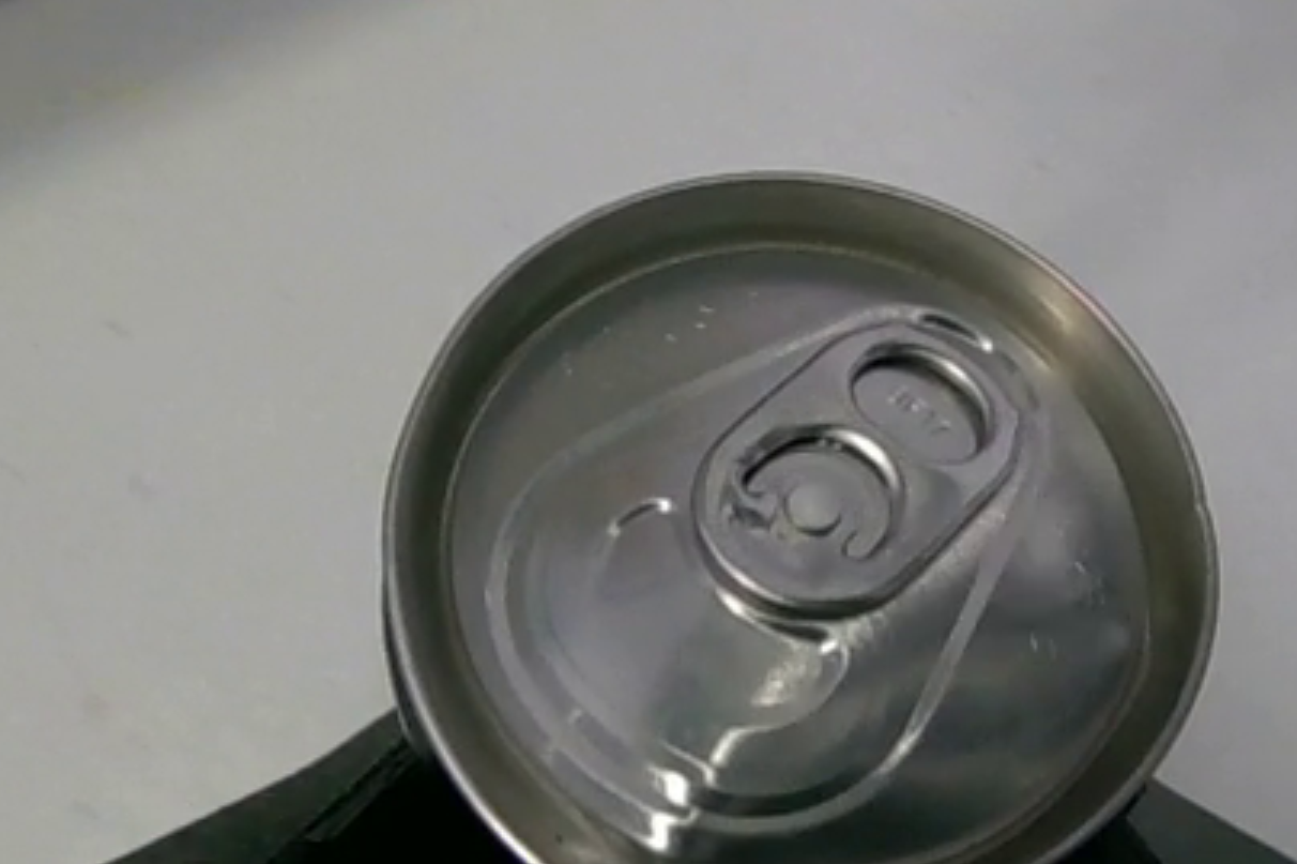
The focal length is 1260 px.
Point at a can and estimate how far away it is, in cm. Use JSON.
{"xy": [797, 550], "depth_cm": 8.1}
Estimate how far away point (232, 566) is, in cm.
23.2
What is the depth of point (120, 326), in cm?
24.9
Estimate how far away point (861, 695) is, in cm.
8.2
